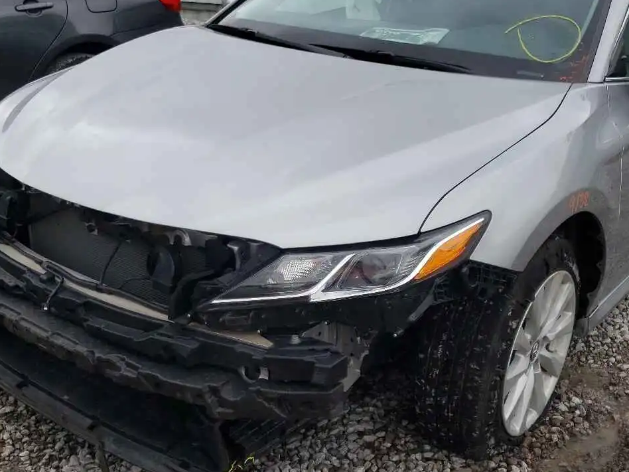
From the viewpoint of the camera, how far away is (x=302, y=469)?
2.55m

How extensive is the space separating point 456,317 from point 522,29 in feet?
3.66

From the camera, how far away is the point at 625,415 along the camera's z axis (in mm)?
2842

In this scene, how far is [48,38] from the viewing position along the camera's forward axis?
495 centimetres

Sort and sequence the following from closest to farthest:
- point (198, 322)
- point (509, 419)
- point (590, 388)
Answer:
point (198, 322), point (509, 419), point (590, 388)

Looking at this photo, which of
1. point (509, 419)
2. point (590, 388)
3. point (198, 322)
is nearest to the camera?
point (198, 322)

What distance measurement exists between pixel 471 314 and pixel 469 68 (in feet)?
2.91

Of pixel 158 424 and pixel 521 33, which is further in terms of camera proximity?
pixel 521 33

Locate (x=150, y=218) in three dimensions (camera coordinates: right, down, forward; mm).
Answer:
(-399, -43, 2043)

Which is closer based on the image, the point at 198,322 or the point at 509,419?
the point at 198,322

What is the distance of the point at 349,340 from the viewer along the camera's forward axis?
6.60 feet

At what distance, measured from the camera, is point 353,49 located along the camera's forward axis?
2.89m

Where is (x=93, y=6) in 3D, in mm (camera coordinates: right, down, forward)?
(-1357, -1411, 5131)

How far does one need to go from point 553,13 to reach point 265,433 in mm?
1721

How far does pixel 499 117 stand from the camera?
92.4 inches

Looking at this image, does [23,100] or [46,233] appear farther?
[23,100]

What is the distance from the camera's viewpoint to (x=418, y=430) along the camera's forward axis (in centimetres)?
254

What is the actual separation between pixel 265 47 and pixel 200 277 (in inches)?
50.7

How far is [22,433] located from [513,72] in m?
1.97

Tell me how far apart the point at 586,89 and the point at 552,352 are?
0.86 metres

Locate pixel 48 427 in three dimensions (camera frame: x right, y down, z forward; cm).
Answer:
(-86, 62, 274)

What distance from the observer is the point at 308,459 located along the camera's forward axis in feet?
8.49

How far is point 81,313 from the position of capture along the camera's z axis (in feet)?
7.18
